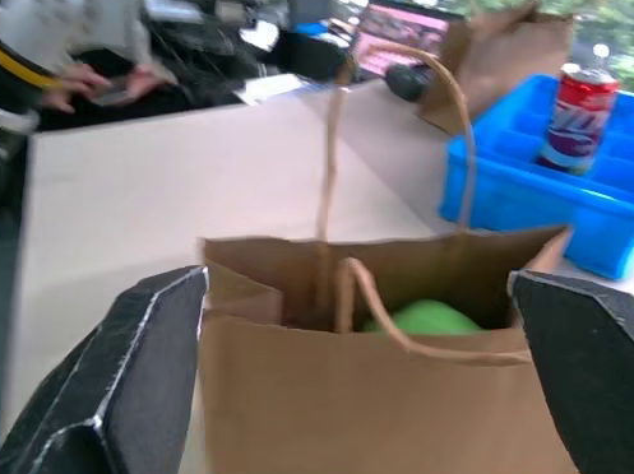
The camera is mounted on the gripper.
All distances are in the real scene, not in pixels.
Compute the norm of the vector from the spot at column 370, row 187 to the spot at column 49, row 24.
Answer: around 35.6 centimetres
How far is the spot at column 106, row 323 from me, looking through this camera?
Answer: around 7.1 centimetres
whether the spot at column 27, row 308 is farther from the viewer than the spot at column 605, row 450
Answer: yes
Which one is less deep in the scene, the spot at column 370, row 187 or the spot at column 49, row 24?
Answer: the spot at column 49, row 24
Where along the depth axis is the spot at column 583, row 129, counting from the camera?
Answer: around 48.5 centimetres
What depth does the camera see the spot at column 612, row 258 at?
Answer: around 44.1 centimetres
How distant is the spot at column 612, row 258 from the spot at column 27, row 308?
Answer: around 50.2 centimetres
